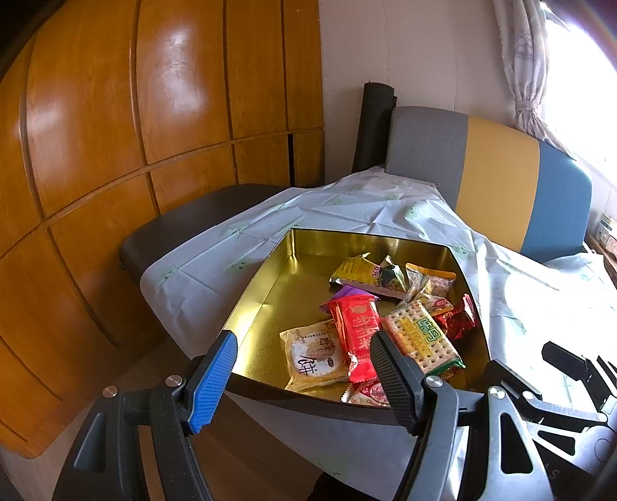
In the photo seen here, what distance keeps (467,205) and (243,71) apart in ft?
3.708

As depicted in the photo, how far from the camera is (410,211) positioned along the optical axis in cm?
52.6

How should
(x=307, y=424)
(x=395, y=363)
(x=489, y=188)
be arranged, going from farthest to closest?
(x=489, y=188), (x=307, y=424), (x=395, y=363)

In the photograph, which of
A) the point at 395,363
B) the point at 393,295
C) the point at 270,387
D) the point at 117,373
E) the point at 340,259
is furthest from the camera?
the point at 117,373

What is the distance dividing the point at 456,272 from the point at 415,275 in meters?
0.068

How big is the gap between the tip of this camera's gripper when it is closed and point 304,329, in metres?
0.139

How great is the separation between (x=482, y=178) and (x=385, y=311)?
918 mm

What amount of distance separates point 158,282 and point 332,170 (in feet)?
4.583

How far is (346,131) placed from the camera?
129.9 centimetres

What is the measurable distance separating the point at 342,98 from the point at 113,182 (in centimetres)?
132.2

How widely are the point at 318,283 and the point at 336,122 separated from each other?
4.453ft

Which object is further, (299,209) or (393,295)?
(299,209)

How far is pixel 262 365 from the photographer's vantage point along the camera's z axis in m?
0.249

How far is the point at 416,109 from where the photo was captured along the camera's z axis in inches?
33.16

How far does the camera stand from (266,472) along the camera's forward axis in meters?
0.534

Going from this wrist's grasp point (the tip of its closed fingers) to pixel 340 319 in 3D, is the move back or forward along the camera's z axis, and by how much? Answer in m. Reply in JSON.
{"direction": "forward", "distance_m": 0.119}

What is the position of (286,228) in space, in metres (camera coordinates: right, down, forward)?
(-0.037, -0.090, 0.516)

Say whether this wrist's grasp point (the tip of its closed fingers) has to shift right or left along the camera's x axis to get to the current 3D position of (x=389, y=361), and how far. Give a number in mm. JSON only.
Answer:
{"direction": "right", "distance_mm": 35}

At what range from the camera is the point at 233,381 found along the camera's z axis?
198mm

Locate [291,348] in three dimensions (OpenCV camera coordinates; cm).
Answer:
(-1.2, 8.4, 24.0)

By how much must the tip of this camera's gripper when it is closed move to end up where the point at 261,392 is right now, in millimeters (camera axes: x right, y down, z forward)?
(-38, 77, 62)

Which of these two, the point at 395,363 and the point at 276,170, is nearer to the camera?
the point at 395,363

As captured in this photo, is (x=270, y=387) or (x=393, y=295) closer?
(x=270, y=387)

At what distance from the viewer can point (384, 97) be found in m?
0.943

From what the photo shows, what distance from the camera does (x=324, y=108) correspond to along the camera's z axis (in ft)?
4.186

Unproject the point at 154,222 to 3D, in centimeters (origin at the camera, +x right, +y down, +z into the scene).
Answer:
(-46.2, -14.5, 62.5)

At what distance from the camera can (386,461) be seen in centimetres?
15.5
